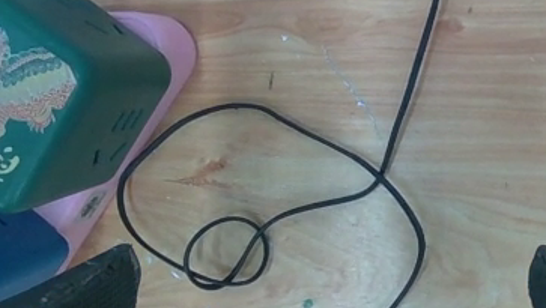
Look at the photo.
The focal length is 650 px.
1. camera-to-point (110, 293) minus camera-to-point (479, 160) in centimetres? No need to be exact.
-8
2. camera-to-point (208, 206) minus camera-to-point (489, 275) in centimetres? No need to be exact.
5
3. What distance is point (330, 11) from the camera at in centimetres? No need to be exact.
24
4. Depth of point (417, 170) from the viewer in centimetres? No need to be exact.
23
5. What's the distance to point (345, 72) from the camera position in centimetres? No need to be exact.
24
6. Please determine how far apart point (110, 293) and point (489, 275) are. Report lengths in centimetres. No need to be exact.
14
